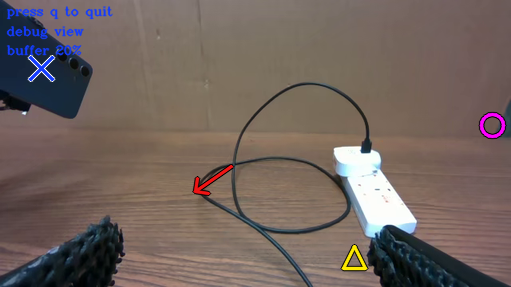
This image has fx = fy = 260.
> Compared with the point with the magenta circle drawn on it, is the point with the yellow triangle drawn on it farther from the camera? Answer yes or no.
no
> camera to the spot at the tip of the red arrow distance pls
about 422 millimetres
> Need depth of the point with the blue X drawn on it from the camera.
about 262 millimetres
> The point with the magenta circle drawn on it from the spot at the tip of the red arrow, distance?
about 652 millimetres
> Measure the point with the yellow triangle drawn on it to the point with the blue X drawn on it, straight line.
about 395 millimetres
